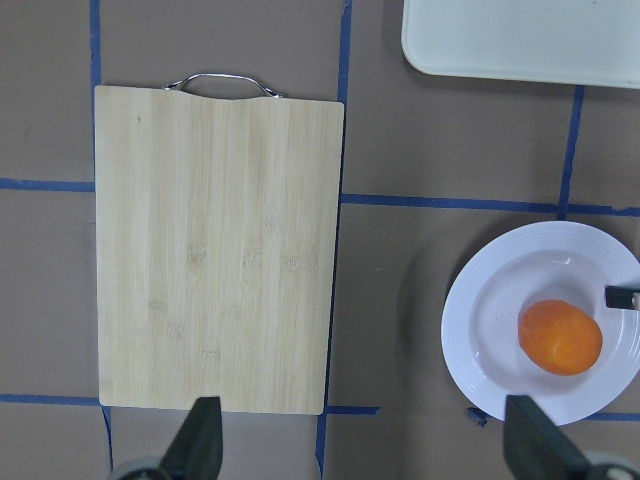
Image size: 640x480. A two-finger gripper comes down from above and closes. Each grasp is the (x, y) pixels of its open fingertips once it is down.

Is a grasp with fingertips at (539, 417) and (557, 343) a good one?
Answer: No

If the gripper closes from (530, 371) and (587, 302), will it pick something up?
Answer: Yes

